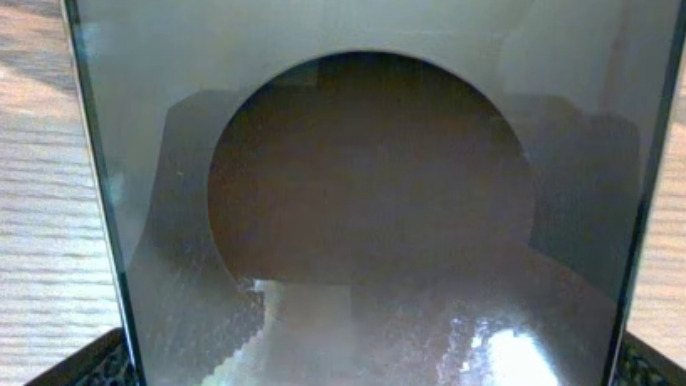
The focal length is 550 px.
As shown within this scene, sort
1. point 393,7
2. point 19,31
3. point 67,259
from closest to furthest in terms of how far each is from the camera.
point 393,7
point 19,31
point 67,259

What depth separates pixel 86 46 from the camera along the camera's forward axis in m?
0.070

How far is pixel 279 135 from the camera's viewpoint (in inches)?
2.88

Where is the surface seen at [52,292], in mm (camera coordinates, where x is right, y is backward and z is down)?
(-71, -139, 24)

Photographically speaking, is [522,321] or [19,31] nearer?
[522,321]

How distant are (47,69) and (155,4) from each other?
6.3 cm

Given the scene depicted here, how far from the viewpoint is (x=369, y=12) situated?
0.067m

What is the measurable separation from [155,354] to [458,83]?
61 millimetres

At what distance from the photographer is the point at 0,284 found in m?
0.136

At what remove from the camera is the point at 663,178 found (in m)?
0.143

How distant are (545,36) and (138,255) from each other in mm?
64

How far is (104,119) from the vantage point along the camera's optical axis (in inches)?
2.91

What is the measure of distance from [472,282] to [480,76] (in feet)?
0.100

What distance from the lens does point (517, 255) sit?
7.9 centimetres

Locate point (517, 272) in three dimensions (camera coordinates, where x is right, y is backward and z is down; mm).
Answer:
(26, -80, 12)

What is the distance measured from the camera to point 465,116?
0.235 ft

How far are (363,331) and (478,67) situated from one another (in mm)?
42

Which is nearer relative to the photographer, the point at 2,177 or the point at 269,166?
the point at 269,166

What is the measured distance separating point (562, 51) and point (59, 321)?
0.439ft

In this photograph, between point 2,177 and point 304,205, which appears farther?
point 2,177

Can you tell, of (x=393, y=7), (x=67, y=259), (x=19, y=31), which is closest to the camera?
(x=393, y=7)

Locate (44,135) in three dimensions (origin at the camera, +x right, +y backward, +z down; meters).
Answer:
(-0.066, -0.123, -0.013)

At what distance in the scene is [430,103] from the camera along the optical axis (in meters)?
0.071
